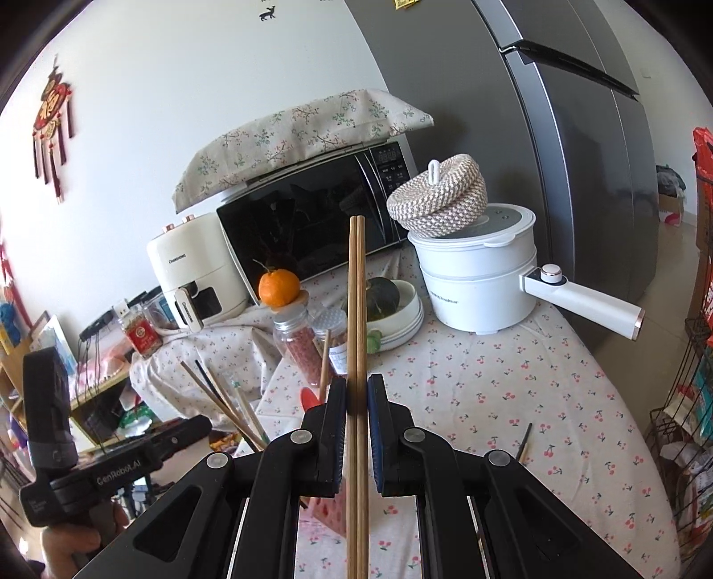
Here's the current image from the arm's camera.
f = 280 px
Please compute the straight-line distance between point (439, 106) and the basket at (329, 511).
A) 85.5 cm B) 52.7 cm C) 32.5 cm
A

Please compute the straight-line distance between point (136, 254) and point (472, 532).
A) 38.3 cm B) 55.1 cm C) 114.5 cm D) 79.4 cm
C

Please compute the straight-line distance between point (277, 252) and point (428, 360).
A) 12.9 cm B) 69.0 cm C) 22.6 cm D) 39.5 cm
D

